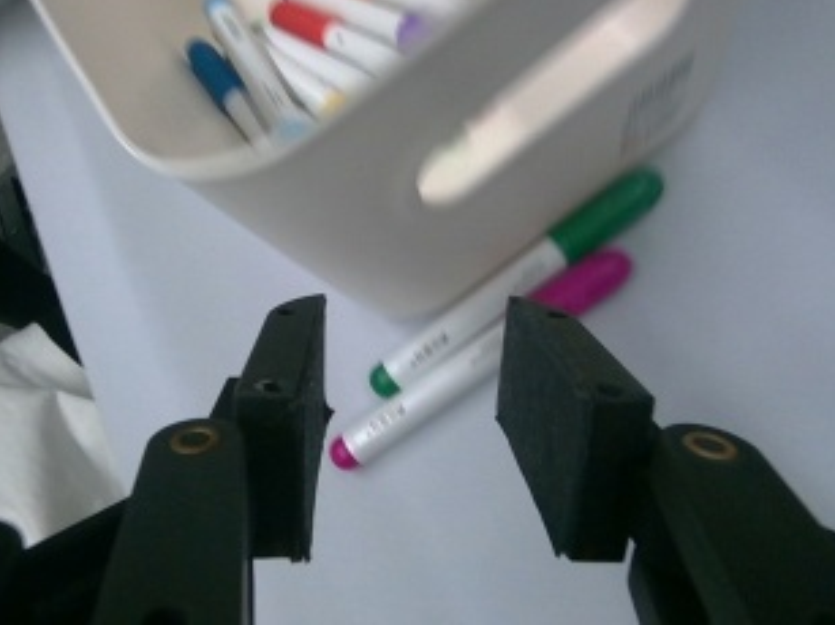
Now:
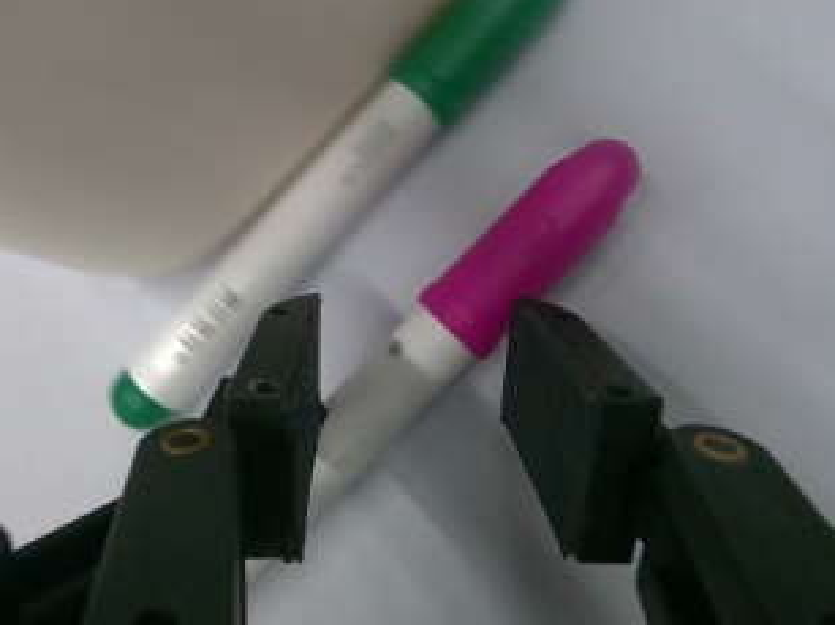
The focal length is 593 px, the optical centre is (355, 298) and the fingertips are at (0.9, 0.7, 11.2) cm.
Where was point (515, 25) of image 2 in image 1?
[621, 219]
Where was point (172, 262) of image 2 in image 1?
[414, 313]
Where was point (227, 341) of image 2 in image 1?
[438, 359]
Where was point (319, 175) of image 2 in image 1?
[499, 282]
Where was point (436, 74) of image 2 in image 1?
[572, 238]
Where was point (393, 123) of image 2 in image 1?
[544, 262]
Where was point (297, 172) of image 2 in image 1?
[487, 277]
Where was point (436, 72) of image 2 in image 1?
[572, 237]
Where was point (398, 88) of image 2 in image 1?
[549, 243]
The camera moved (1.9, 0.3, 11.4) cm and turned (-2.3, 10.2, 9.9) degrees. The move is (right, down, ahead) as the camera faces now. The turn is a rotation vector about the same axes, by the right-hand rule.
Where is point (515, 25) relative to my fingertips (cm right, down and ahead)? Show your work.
Same point in image 1: (621, 219)
Lens distortion: small
Corrected for the turn = (621, 219) rotated by (2.3, -10.2, -9.9) degrees = (486, 166)
Parallax in y = 166 − 25 = 141 px
Pixels from centre = 166 − 298 = -132 px
Depth = (focal length × move down − pixels from centre × move ahead) ÷ parallax = (593 × 0.3 − (-132) × 11.4) ÷ 141 = (177.9 − (-1504.8)) ÷ 141 = 1682.7 ÷ 141 = 11.9 cm
Right of the camera = (x − centre x) × depth ÷ focal length = (515 − 355) × 11.9 ÷ 593 = 3.2 cm
Down from the camera = (y − centre y) × depth ÷ focal length = (25 − 298) × 11.9 ÷ 593 = -5.5 cm
Offset = (right, down, depth) − fingertips = (3.2, -5.5, 11.9) − (0.9, 0.7, 11.2) = (2.3, -6.2, 0.7) cm
Is that point where the fingertips would close? no
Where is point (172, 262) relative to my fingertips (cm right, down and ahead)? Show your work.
Same point in image 1: (414, 313)
Lens distortion: small
Corrected for the turn = (414, 313) rotated by (2.3, -10.2, -9.9) degrees = (308, 288)
Parallax in x = 308 − 172 = 136 px
Pixels from centre = 308 − 355 = -47 px
Depth = (focal length × move right − pixels from centre × move ahead) ÷ parallax = (593 × 1.9 − (-47) × 11.4) ÷ 136 = (1126.7 − (-535.8)) ÷ 136 = 1662.5 ÷ 136 = 12.2 cm
Right of the camera = (x − centre x) × depth ÷ focal length = (172 − 355) × 12.2 ÷ 593 = -3.8 cm
Down from the camera = (y − centre y) × depth ÷ focal length = (262 − 298) × 12.2 ÷ 593 = -0.7 cm
Offset = (right, down, depth) − fingertips = (-3.8, -0.7, 12.2) − (0.9, 0.7, 11.2) = (-4.7, -1.4, 1.0) cm
Is that point where the fingertips would close? maybe
